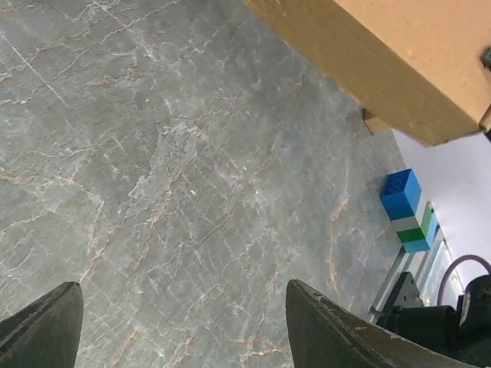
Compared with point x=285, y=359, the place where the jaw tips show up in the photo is higher.
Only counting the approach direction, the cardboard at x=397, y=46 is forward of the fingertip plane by 19 cm.
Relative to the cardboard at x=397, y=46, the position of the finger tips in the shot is lower.
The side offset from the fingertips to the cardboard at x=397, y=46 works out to 14 cm right.
